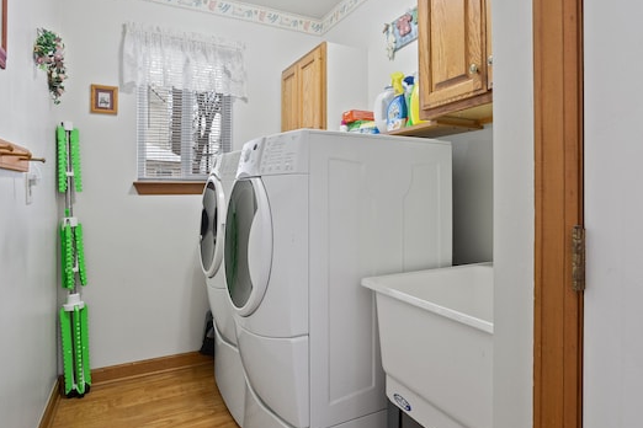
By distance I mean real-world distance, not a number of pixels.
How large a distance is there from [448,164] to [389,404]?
3.28 ft

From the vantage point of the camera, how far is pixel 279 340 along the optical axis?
1.42m

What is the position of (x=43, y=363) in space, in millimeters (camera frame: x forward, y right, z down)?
(2107, -1392, 753)

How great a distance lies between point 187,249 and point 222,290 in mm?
875

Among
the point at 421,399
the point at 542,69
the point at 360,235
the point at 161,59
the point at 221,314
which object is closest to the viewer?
the point at 542,69

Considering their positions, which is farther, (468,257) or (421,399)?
(468,257)

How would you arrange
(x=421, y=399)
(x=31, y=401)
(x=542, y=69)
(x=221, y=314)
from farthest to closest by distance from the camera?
(x=221, y=314)
(x=31, y=401)
(x=421, y=399)
(x=542, y=69)

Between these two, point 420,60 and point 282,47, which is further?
point 282,47

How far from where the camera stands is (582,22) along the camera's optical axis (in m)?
0.59

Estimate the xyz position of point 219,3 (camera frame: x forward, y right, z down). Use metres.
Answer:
(2.96, -0.73, -1.52)

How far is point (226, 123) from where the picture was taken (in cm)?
302

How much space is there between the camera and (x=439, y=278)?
1.58m

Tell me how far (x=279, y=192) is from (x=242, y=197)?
33 cm

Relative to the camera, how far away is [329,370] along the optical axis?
1.43 metres

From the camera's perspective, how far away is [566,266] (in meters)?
0.61

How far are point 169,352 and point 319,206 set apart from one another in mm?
2035

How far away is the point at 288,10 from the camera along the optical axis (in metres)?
3.14

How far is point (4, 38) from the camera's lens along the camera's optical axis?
1.37m

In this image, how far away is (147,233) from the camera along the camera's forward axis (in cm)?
280

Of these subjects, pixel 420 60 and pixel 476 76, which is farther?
pixel 420 60

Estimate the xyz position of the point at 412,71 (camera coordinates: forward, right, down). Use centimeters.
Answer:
(223, 50, -79)

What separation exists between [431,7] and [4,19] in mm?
1506

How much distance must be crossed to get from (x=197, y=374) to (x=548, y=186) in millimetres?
2707
